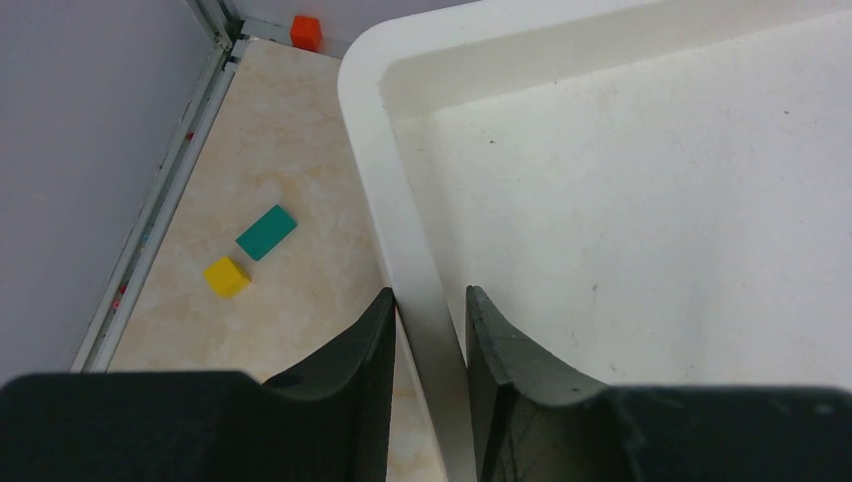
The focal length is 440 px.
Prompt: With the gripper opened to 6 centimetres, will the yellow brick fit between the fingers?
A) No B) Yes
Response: B

